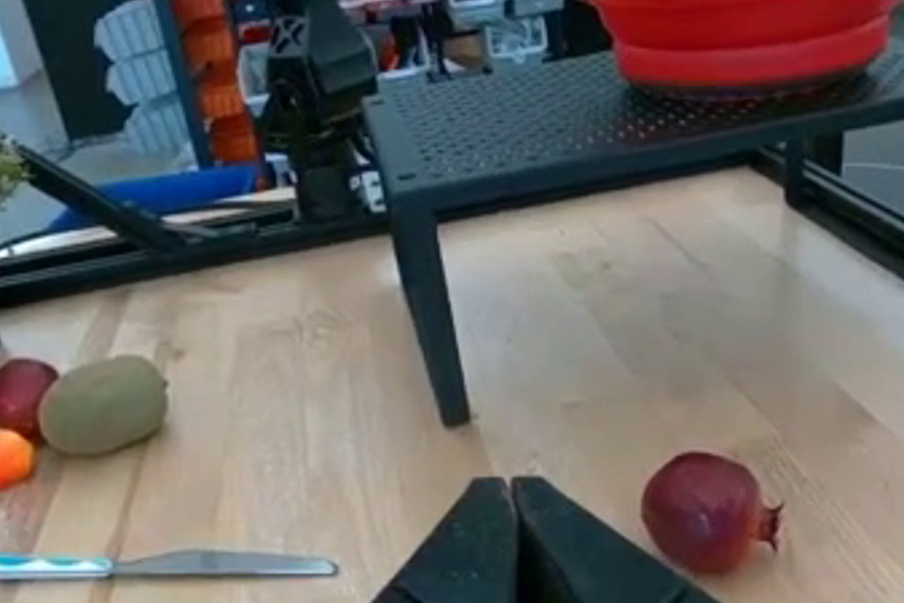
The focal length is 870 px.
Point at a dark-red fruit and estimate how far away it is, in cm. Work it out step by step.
Location: (704, 515)
Endpoints: (681, 454), (736, 565)
Apparent size = √((736 - 681)² + (565 - 454)²) = 124 px
Real size ≈ 4.8 cm
Depth = focal length × real size / apparent size = 870 × 4.8 / 124 = 33.7 cm
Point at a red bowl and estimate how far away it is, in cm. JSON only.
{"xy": [747, 9], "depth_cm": 40.2}
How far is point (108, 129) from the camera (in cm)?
475.2
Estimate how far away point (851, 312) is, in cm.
51.6
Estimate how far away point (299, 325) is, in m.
0.620
